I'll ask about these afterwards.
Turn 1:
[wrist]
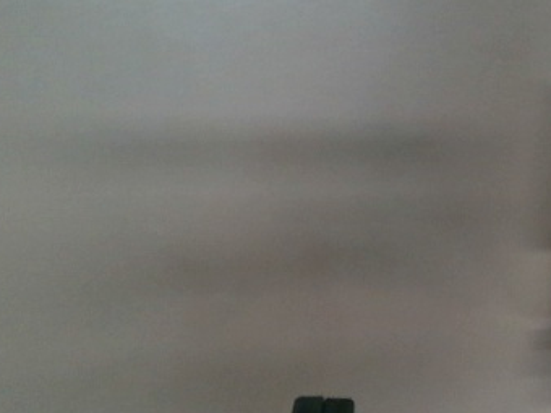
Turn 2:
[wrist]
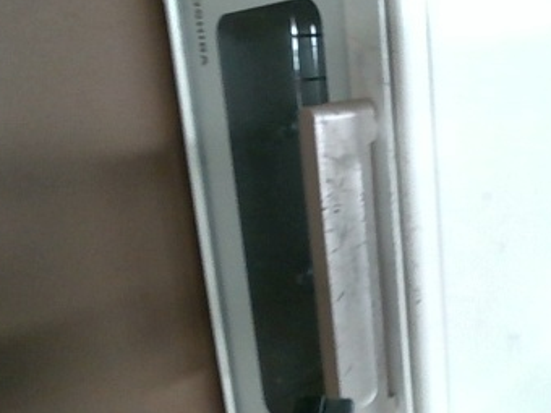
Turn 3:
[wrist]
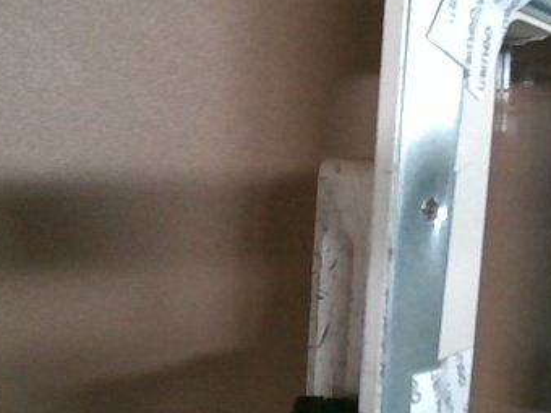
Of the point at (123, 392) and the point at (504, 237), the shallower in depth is the point at (123, 392).
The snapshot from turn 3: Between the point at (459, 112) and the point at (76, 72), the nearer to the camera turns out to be the point at (459, 112).
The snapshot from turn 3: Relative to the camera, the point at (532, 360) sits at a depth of 0.28 m.
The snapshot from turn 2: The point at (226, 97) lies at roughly 0.33 m from the camera.
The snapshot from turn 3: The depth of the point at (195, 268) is 0.22 m.
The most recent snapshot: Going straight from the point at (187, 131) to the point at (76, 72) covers 0.04 m.
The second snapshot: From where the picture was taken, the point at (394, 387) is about 0.25 m away.
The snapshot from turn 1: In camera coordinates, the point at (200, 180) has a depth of 0.52 m.
